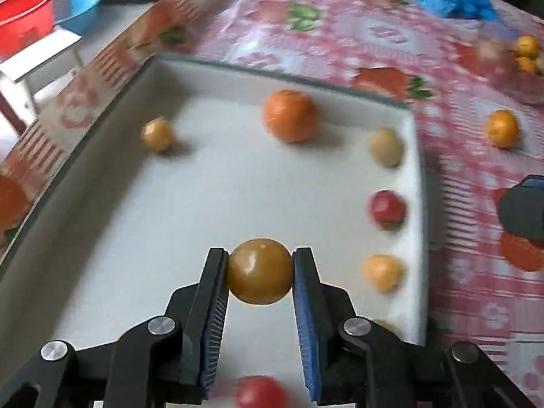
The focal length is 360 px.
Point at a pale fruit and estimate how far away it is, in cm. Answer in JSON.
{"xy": [386, 146], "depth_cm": 23.3}
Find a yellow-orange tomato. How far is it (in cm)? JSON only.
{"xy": [259, 270], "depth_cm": 10.8}
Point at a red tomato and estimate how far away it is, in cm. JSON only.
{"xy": [262, 397], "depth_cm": 12.7}
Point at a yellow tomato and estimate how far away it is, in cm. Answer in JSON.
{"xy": [158, 134], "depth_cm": 22.8}
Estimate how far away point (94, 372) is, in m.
0.065
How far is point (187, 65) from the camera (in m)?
0.266
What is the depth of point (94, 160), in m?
0.217
